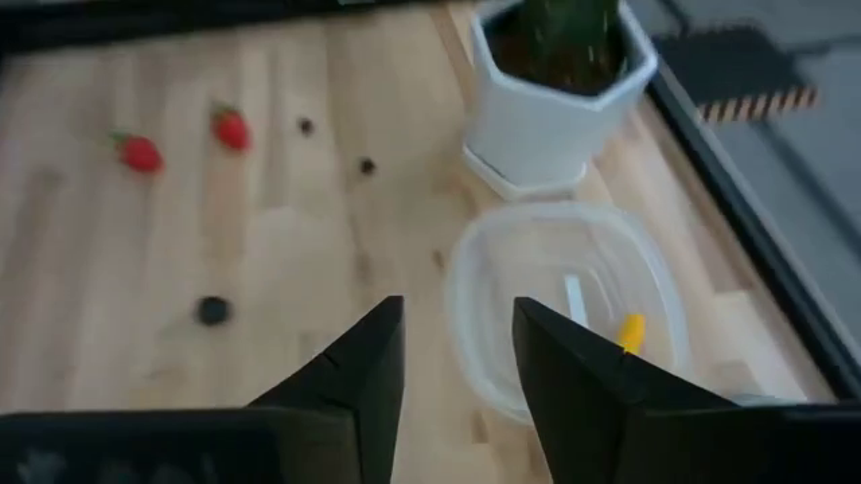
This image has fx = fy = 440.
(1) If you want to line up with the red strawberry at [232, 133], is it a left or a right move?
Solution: left
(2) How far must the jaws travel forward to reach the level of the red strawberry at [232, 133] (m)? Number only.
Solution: 0.356
